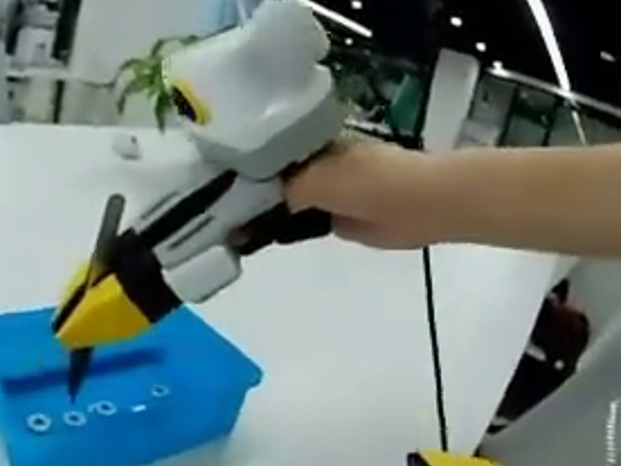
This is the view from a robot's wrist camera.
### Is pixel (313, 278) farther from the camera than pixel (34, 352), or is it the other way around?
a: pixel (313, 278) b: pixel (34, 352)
a

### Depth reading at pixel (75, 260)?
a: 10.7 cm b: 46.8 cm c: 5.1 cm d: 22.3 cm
b

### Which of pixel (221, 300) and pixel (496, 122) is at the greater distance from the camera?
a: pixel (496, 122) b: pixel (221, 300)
a

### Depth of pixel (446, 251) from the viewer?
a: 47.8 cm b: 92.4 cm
b

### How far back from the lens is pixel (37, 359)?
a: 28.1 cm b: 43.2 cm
a

